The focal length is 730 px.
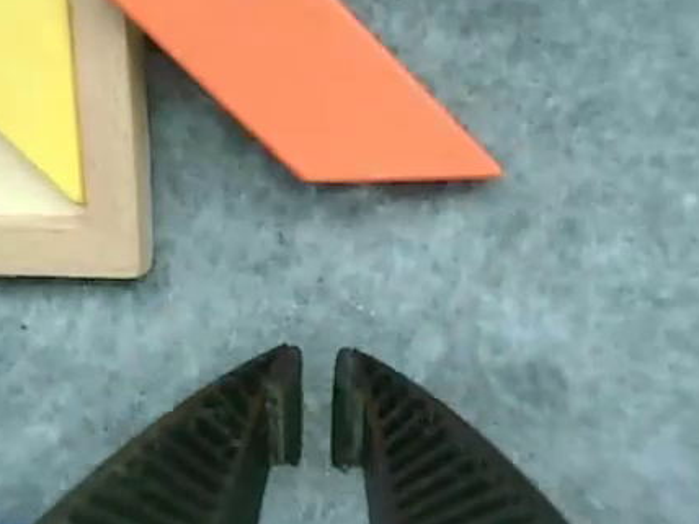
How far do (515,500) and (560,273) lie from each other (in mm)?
55

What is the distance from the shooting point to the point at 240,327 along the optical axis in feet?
0.47

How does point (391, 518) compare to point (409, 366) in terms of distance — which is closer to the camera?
point (391, 518)

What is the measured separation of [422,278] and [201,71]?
54 millimetres

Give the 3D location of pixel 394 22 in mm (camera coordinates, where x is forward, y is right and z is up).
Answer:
(126, 8, 42)

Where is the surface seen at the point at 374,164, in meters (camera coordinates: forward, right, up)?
(0.126, 0.004, 0.017)

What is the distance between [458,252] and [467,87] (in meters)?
0.03

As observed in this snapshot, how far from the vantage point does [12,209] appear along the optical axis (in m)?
0.14

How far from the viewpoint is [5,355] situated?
149 mm

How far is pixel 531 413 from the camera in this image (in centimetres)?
14.3

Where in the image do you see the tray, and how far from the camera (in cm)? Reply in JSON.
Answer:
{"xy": [115, 82], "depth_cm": 12.5}

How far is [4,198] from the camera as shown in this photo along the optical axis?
0.448 feet

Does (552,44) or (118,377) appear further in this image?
(118,377)

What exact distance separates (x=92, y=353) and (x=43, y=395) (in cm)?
1.4

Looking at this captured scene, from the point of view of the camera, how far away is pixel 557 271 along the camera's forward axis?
0.444 feet

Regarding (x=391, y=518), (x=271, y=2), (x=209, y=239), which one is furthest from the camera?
(x=209, y=239)

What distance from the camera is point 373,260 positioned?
0.14 meters

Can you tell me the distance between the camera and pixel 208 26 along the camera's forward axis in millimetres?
118
